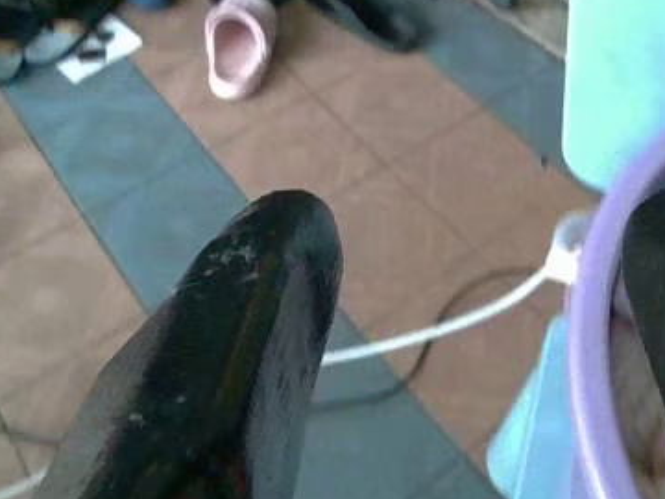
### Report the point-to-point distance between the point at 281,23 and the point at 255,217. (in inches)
~49.1 inches

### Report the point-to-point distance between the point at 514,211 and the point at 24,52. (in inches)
~33.2 inches

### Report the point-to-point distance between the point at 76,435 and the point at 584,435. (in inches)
~8.3 inches

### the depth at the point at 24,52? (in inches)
~50.5 inches

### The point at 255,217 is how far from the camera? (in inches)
~3.6 inches

